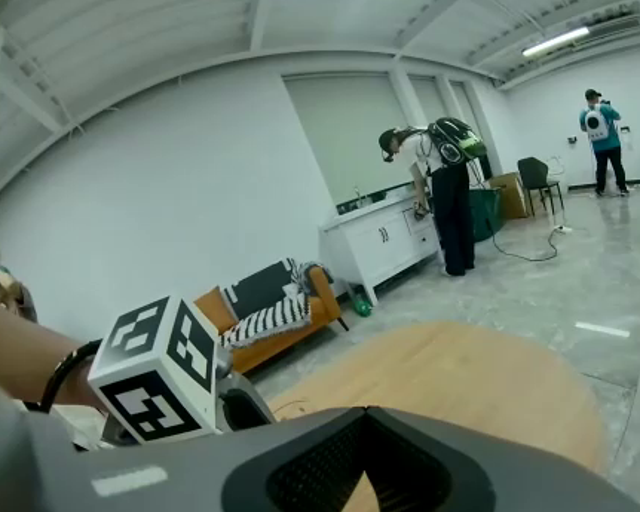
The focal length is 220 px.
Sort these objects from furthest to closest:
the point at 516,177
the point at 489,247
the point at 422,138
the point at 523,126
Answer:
the point at 523,126 → the point at 516,177 → the point at 489,247 → the point at 422,138

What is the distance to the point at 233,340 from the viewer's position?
1.298 metres

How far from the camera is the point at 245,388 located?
20.2cm

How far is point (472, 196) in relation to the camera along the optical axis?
6.608 feet

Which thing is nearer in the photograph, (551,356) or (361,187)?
(551,356)

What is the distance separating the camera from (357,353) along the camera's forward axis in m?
0.453

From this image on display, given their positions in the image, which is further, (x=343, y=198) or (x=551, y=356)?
(x=343, y=198)

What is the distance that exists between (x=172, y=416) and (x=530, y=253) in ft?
7.151

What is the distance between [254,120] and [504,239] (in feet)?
9.000

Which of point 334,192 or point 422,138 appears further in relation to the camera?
point 334,192

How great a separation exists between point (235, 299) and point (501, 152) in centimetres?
458.1

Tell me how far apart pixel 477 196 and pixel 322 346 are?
213.2 centimetres

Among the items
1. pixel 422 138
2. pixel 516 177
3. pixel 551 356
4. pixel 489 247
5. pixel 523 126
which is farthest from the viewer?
pixel 523 126

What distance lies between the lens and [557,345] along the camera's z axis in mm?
533

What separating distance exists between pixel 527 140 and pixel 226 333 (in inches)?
218.03

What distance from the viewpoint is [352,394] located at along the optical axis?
0.340m

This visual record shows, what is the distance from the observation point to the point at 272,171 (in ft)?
6.781

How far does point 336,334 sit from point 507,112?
514.7 centimetres

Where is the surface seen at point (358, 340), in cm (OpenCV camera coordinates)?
(23.9, 54.3, 135.1)

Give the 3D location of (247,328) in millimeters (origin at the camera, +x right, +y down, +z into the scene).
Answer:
(-474, 446, 1375)

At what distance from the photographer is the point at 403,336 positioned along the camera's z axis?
43.7cm

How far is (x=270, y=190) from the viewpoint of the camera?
2057mm

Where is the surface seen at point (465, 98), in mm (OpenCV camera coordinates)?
(2351, -2912, 3102)
